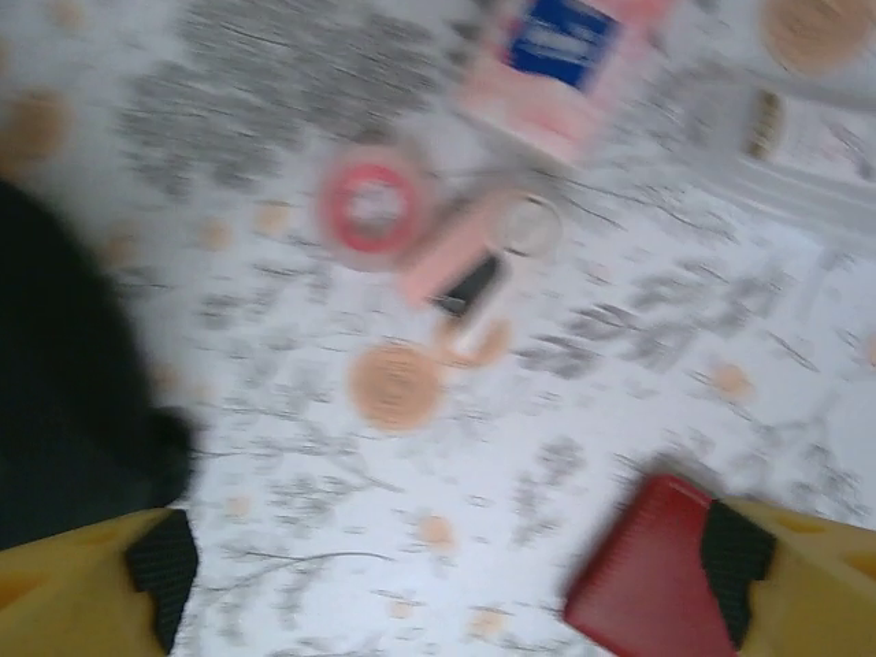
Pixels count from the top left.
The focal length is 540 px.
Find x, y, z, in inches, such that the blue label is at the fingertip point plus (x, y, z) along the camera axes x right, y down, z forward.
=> [1.5, -5.0, 3.5]
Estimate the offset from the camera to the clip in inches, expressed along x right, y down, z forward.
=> [0.3, -0.8, 7.8]
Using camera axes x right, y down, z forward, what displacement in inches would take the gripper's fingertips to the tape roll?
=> [-1.2, -3.4, 5.1]
